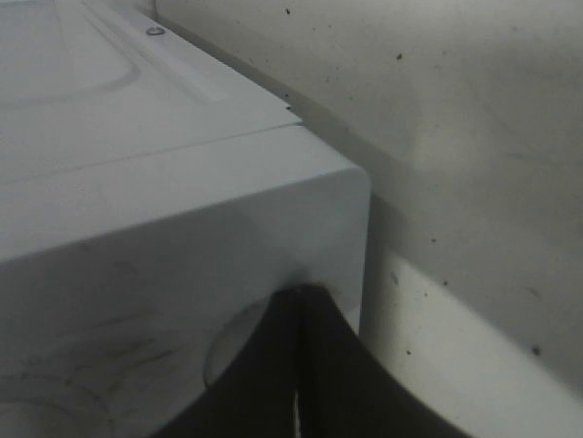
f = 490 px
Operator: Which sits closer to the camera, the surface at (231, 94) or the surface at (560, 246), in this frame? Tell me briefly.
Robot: The surface at (560, 246) is closer to the camera.
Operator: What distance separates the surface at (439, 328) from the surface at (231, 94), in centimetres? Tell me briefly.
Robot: Roughly 9.4 centimeters in a straight line.
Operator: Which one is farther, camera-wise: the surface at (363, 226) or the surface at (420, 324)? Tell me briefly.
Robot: the surface at (420, 324)
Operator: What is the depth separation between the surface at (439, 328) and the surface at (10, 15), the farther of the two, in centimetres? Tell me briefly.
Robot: My estimate is 11.8 centimeters.
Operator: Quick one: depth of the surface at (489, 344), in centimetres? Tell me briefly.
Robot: 12.3 centimeters or so.
